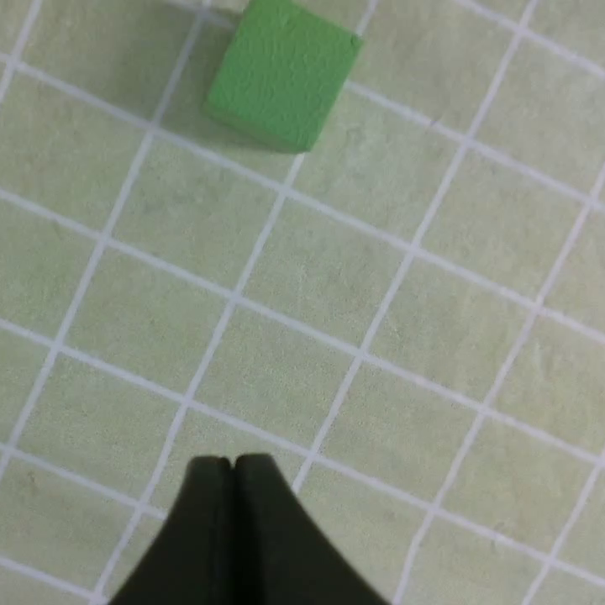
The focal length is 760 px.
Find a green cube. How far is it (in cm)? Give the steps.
Location: (291, 53)
Endpoints: (228, 48), (336, 100)
Span in pixels = √((336 − 228)² + (100 − 48)²) = 120 px
Real span ≈ 3.4 cm
Depth = focal length × real span / span in pixels = 760 × 3.4 / 120 = 21.5 cm
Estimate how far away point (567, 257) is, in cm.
26.7
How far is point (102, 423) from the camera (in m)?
0.267
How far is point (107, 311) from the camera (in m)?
0.261
